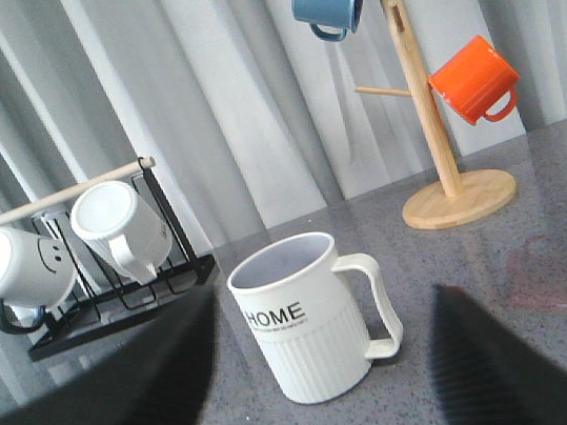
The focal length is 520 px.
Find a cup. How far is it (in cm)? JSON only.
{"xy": [291, 294], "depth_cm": 33.7}
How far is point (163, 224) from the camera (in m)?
0.649
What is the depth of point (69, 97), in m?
0.777
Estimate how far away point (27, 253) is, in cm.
61.8
